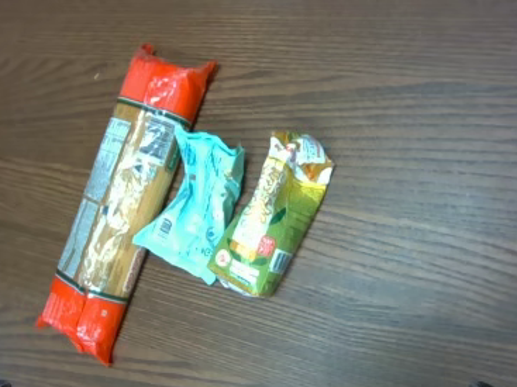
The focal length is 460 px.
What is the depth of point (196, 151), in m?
0.404
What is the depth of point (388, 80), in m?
0.394
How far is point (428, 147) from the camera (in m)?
0.376
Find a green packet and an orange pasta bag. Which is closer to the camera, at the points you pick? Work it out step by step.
Green packet: pixel (264, 234), depth: about 36.6 cm
Orange pasta bag: pixel (164, 87), depth: about 42.7 cm
Depths: 36.6 < 42.7
Answer: green packet
